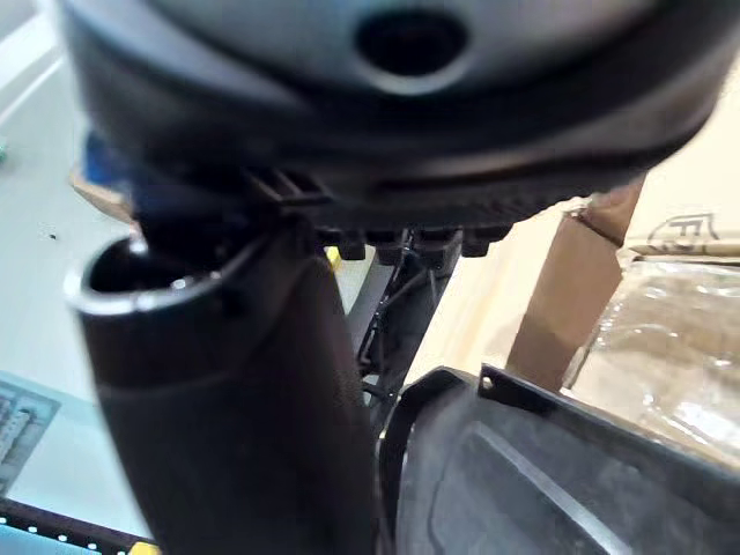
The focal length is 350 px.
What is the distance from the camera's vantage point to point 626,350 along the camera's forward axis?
0.448 ft

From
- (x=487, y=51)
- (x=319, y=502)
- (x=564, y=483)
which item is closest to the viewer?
(x=487, y=51)

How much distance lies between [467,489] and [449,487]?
0.54 inches

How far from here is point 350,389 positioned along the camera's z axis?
8.1cm

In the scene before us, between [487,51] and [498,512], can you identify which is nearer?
[487,51]

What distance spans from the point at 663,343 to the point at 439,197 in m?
0.12

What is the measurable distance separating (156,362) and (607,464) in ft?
0.37

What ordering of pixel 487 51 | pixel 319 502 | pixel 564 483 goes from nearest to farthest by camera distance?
pixel 487 51 → pixel 319 502 → pixel 564 483

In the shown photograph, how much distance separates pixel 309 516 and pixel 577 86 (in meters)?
0.09

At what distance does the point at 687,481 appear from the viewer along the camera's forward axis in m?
0.07

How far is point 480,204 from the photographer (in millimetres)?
68

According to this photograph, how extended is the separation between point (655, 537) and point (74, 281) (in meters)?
0.13

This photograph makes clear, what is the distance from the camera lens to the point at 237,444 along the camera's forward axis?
6.1 centimetres

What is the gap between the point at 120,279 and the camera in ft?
0.20

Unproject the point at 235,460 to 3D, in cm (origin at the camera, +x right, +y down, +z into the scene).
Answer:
(-2.5, 3.1, 6.1)

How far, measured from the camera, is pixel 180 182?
0.195ft

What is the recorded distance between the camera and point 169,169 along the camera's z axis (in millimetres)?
58

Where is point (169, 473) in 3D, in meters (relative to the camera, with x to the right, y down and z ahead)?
(-0.036, 0.033, 0.061)

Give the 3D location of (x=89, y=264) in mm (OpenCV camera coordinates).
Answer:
(-52, -3, 62)

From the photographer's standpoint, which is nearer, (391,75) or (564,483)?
(391,75)

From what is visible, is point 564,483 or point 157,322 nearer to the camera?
point 157,322

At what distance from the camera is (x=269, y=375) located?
6.1cm

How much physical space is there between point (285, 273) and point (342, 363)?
2.6 centimetres
